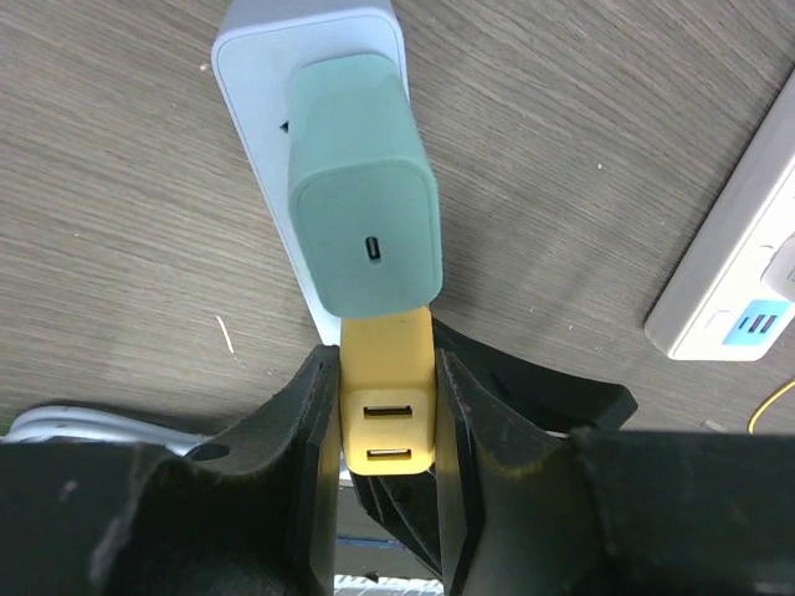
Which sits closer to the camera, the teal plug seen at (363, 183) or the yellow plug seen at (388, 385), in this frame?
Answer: teal plug
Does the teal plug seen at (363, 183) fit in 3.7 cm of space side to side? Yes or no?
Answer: Yes.
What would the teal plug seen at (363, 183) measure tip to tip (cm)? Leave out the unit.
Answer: 5.7
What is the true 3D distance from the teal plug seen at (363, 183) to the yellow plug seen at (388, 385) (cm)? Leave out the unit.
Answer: 5.6
